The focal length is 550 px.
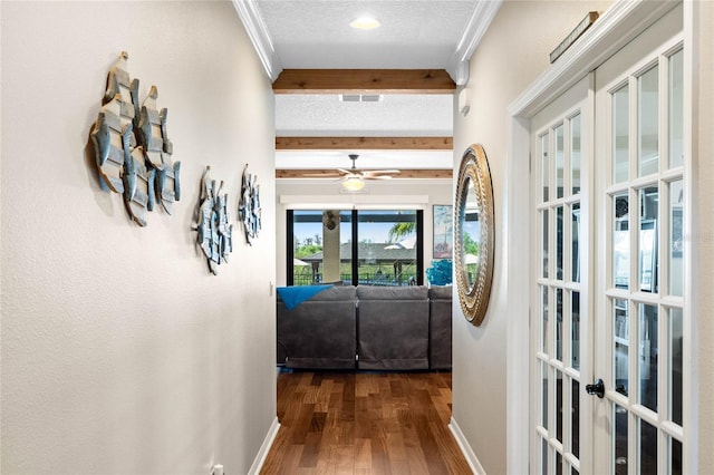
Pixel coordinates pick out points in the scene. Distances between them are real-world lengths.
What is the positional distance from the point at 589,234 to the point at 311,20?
6.61ft

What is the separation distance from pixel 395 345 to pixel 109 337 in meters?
4.53

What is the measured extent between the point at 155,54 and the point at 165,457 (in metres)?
1.19

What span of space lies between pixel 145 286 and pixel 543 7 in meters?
1.71

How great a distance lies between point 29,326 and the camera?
947 millimetres

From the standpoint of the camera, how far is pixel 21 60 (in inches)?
36.2

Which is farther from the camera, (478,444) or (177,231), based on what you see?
(478,444)

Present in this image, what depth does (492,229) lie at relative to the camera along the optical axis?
2789mm

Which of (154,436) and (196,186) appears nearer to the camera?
(154,436)

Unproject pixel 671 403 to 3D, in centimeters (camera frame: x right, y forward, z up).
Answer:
(78, 135, -41)

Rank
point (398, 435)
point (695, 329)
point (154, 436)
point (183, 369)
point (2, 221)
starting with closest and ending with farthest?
point (2, 221) < point (695, 329) < point (154, 436) < point (183, 369) < point (398, 435)

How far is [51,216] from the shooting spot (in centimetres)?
101

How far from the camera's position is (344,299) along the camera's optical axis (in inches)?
220

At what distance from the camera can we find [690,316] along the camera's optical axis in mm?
1130

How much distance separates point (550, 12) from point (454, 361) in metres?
2.61

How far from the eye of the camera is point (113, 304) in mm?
1269

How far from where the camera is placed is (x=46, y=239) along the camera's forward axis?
992 mm

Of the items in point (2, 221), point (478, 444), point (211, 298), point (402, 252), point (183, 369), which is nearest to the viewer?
point (2, 221)

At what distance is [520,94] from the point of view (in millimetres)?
2328

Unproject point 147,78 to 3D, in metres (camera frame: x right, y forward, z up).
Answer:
(-0.58, 1.50, 0.44)

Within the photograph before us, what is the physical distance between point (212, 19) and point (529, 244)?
1655 millimetres

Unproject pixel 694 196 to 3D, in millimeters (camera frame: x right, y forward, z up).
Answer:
(692, 1118, 84)

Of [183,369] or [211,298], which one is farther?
[211,298]
